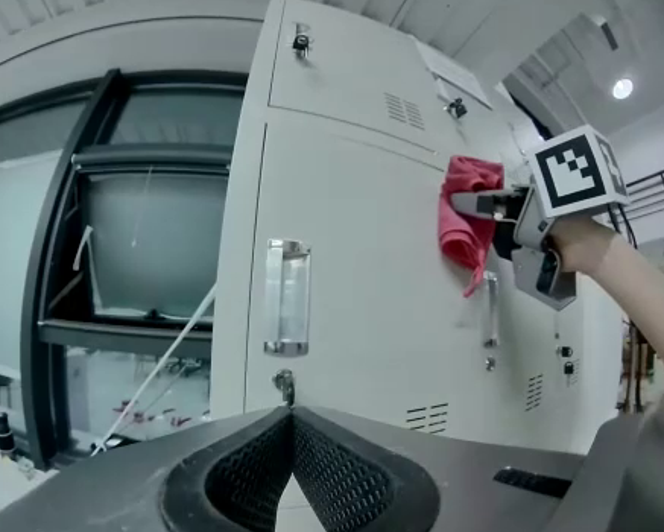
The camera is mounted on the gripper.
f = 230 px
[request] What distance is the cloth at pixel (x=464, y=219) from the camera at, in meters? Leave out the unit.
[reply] 0.281
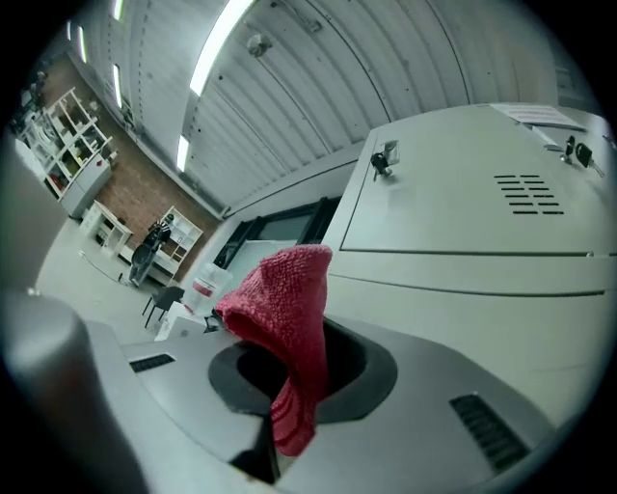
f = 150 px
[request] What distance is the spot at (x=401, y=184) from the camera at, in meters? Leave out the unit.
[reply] 0.163
